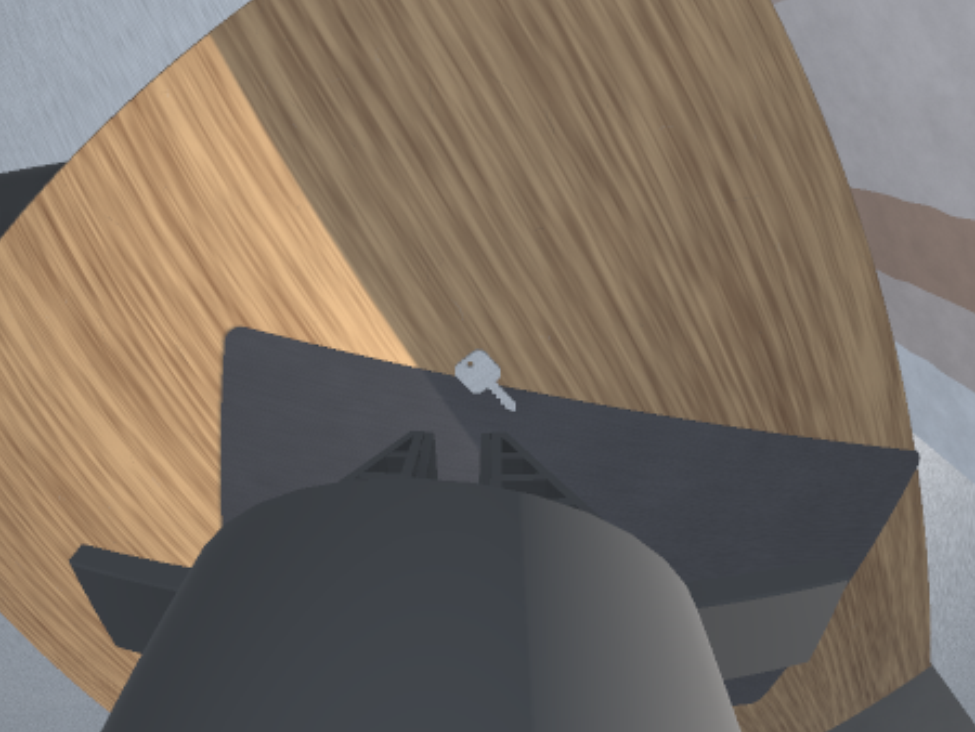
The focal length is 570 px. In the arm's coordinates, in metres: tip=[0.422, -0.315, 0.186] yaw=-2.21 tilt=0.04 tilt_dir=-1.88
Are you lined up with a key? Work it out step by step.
Key: at (482, 375)
Going straight down, the gripper lands at: (468, 266)
Error right in the image ≈ 0.007 m
Error up in the image ≈ -0.065 m
Image right, in the arm's axes = (cos(yaw), sin(yaw)) = (cos(-2.21), sin(-2.21)) = (-0.597, -0.803)
Image up, in the arm's axes = (-sin(yaw), cos(yaw)) = (0.803, -0.597)
Move = error right * image right + error up * image up = 0.007 * (-0.597, -0.803) + (-0.065) * (0.803, -0.597) = (-0.056, 0.033) m
Goal = tip + move = (0.422, -0.315) + (-0.056, 0.033) = (0.366, -0.282) m
Length of the move = sqrt((-0.056)^2 + 0.033^2) = 0.065 m
Lined up (within 0.02 m)? 0.065 >= 0.02, so no
